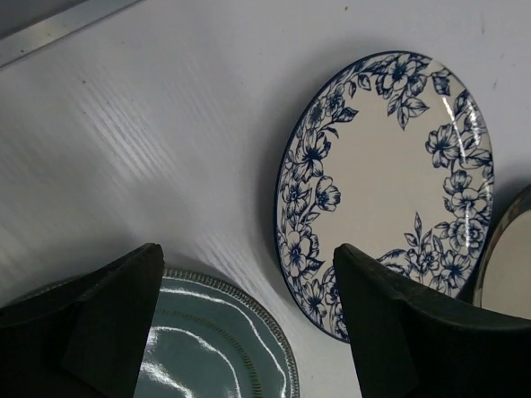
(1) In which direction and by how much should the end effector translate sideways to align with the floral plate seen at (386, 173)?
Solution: 10.2cm right
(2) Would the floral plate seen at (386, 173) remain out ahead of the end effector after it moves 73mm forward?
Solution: yes
